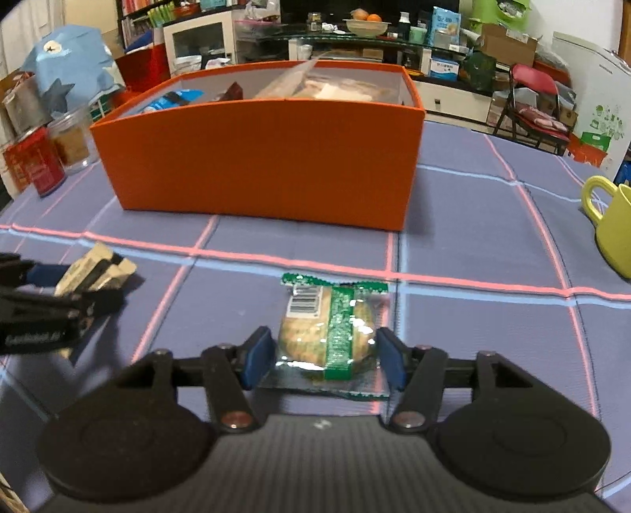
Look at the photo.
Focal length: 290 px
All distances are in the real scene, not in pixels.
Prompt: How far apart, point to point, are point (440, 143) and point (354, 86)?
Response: 20.0 cm

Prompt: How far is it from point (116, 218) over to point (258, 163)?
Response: 18.1 cm

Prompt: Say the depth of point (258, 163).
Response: 19.8 cm

